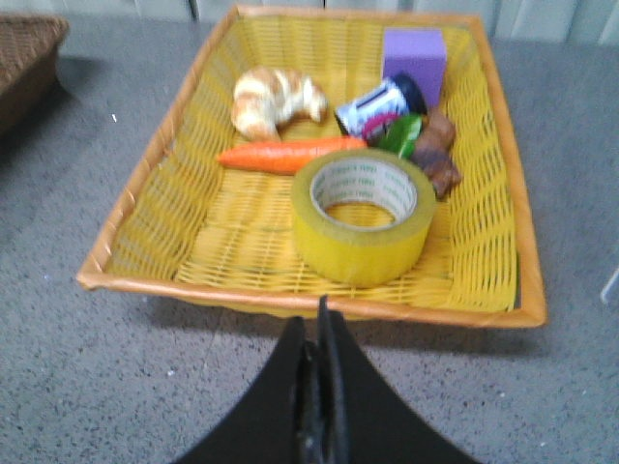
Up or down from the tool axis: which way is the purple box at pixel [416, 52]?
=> Shift up.
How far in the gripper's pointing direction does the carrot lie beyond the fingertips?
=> That'd be 32.9 centimetres.
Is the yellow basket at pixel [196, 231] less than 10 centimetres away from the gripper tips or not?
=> Nope
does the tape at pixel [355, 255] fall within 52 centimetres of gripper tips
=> Yep
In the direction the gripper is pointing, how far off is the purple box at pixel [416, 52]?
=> Roughly 40.1 centimetres.
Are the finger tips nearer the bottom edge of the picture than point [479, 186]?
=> Yep.
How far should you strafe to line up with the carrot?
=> I'd say 3.9 centimetres left.
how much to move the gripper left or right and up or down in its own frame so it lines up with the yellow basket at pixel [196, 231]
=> You'd move 9.6 centimetres left and 7.6 centimetres down.
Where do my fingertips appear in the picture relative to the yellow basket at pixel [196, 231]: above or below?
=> In the picture, the fingertips are below the yellow basket at pixel [196, 231].
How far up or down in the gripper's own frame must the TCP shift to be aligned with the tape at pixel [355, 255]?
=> Move the gripper 6.9 centimetres down.
